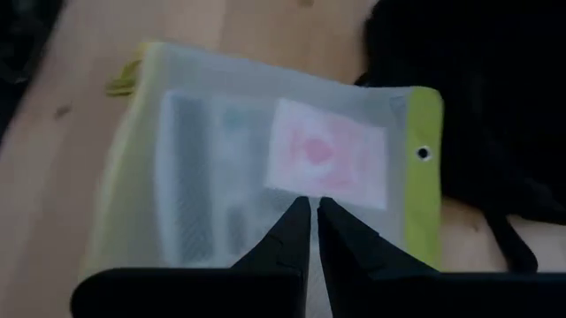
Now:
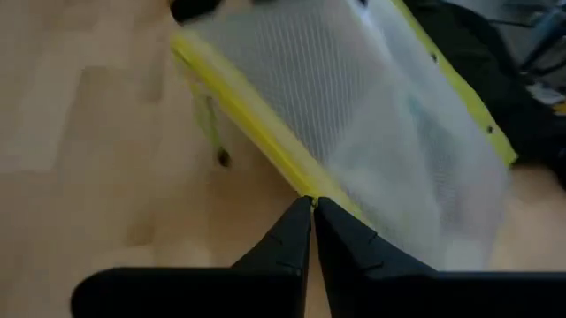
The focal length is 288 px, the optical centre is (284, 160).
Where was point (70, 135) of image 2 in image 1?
[233, 16]
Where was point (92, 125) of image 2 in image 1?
[252, 12]
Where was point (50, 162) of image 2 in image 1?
[218, 39]
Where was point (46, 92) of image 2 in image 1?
out of view
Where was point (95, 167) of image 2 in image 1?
[256, 56]
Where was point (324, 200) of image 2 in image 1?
on the gripper
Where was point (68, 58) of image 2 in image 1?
out of view
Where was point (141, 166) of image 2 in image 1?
[294, 67]
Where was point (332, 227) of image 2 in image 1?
on the gripper
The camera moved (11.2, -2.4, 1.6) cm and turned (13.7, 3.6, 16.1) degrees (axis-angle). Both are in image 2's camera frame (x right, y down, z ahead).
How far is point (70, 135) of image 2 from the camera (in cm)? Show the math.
Same point in image 1: (233, 16)
Lens distortion: small
Corrected for the turn = (233, 16) rotated by (-13.7, -3.6, -16.1) degrees = (192, 112)
Parallax in x = 192 - 70 = 122 px
Pixels from centre = 192 - 284 = -92 px
Depth = (focal length × move right - pixels from centre × move ahead) / parallax = (288 × 11.2 - (-92) × 1.6) / 122 = (3225.6 - (-147.2)) / 122 = 3372.8 / 122 = 27.6 cm
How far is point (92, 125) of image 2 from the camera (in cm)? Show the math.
Same point in image 1: (252, 12)
Lens distortion: small
Corrected for the turn = (252, 12) rotated by (-13.7, -3.6, -16.1) degrees = (209, 104)
Parallax in x = 209 - 92 = 117 px
Pixels from centre = 209 - 284 = -75 px
Depth = (focal length × move right - pixels from centre × move ahead) / parallax = (288 × 11.2 - (-75) × 1.6) / 117 = (3225.6 - (-120)) / 117 = 3345.6 / 117 = 28.6 cm
